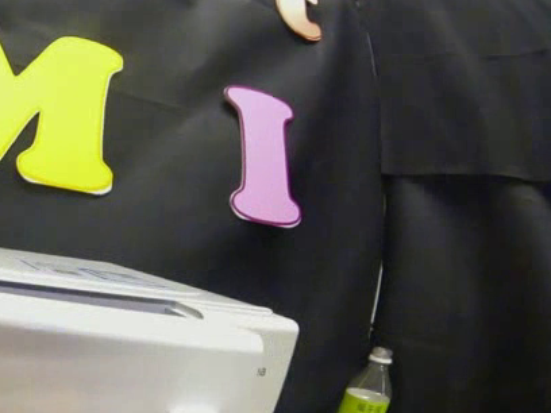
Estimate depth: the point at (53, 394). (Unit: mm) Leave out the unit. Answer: 110
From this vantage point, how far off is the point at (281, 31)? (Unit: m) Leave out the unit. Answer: 0.925
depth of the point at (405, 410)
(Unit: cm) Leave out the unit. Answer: 84.9
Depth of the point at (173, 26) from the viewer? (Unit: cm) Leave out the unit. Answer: 71.7
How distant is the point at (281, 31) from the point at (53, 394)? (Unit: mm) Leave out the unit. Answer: 969
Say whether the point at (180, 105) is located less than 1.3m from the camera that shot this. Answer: Yep
